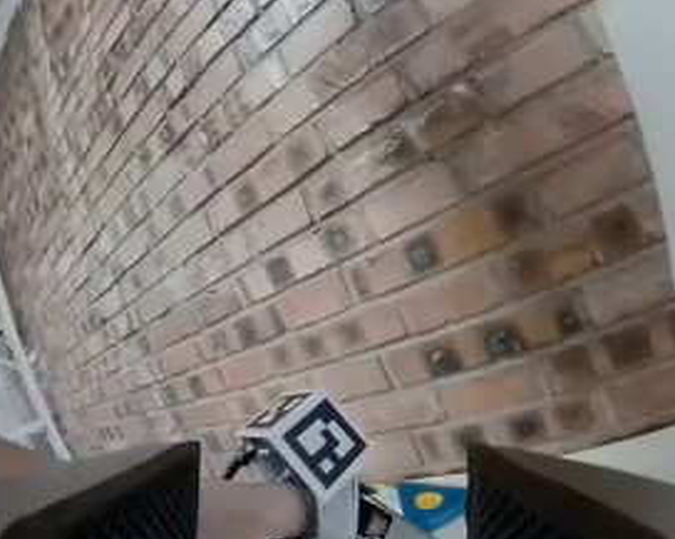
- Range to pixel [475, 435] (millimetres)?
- Roughly 434 millimetres from the viewpoint.
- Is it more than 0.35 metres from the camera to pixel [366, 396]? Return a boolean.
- True
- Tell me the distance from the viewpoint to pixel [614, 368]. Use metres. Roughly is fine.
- 0.34 metres or so.
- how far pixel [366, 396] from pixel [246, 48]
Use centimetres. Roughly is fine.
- Looks like 52 centimetres.
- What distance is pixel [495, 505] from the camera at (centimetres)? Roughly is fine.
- 8 centimetres.
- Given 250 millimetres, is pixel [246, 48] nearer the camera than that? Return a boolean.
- False
